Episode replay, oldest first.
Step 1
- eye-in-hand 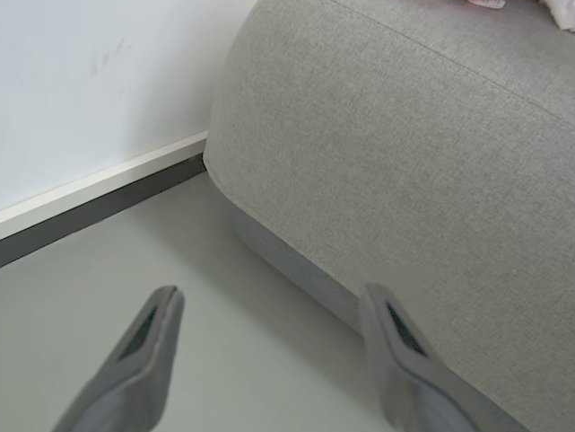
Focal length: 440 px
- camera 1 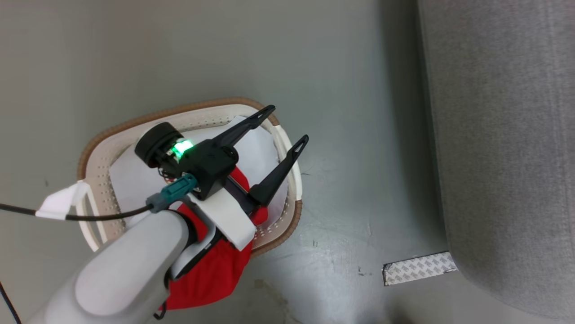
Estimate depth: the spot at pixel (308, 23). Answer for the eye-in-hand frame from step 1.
Roughly 392 mm.
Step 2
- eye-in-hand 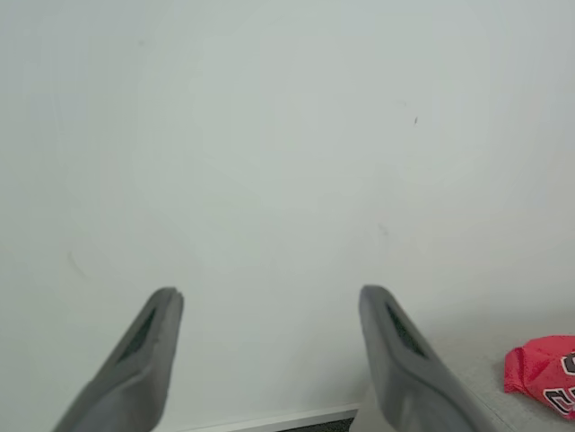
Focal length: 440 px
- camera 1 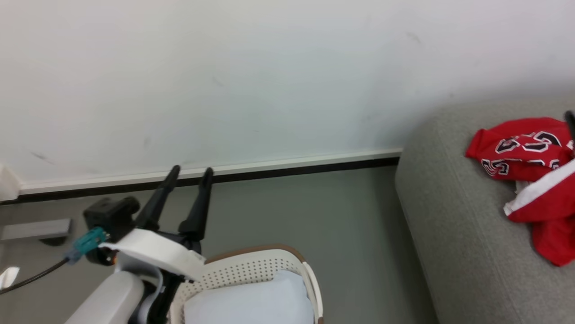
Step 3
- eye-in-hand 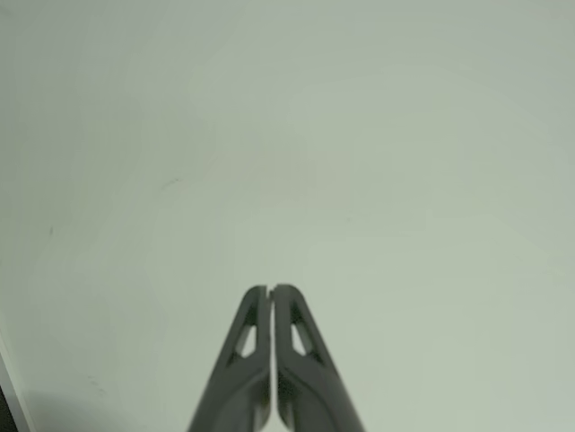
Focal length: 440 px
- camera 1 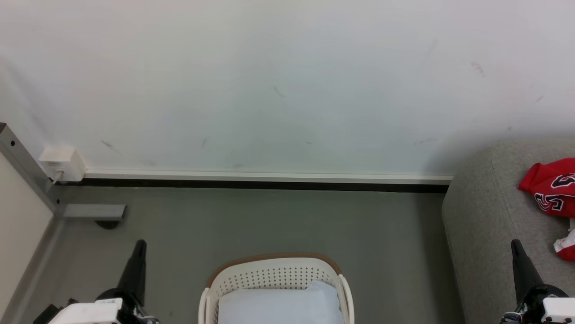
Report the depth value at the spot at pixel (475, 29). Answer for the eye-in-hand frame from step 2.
Roughly 589 mm.
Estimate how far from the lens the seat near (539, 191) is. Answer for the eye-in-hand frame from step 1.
Roughly 323 mm.
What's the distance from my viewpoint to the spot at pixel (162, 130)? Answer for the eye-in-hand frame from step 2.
Roughly 464 mm.
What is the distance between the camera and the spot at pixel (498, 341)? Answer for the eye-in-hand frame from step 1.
Roughly 367 mm.
